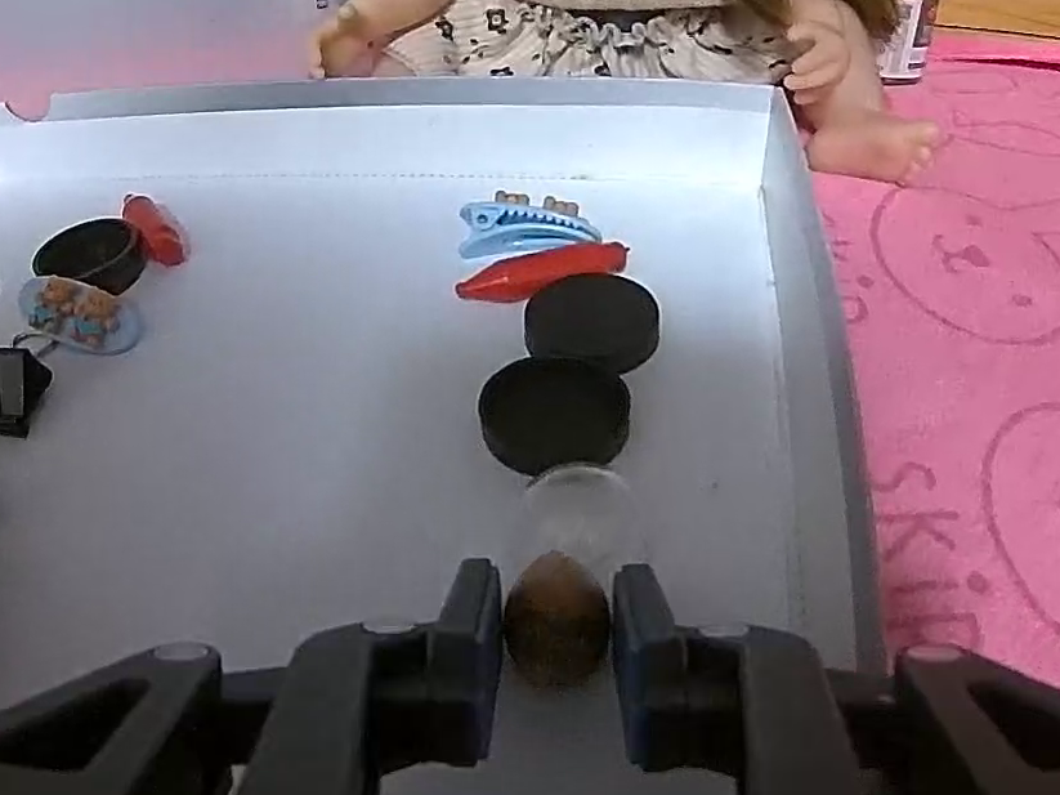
[request] Sweeping a vertical line from the image's left edge toward its right, would it reach the black cap seen at (590, 316) before the red clip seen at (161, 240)?
a) yes
b) no
[reply] b)
[request] For a narrow frame that holds only half the photo, left or right, which half should go in so the red clip is excluded?
a) left
b) right
[reply] b)
